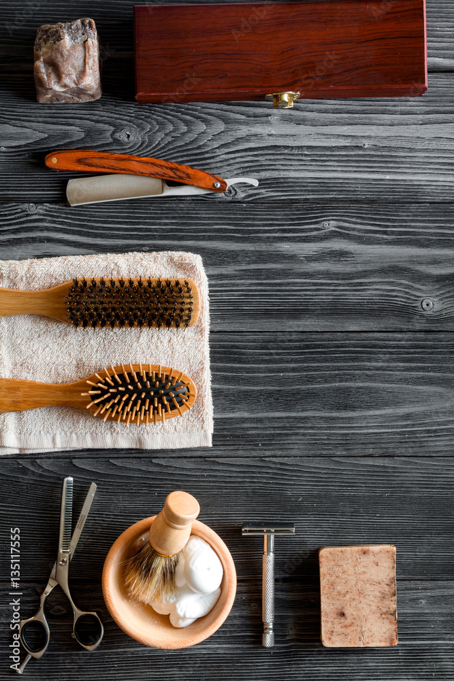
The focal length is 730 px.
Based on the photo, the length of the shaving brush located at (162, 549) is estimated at 9 cm.
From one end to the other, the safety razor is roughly 10 cm.
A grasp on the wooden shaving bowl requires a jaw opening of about 10 cm.
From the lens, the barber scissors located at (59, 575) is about 61 cm away.
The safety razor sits 60 cm from the camera.
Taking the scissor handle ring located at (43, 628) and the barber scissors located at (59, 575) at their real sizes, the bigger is the barber scissors.
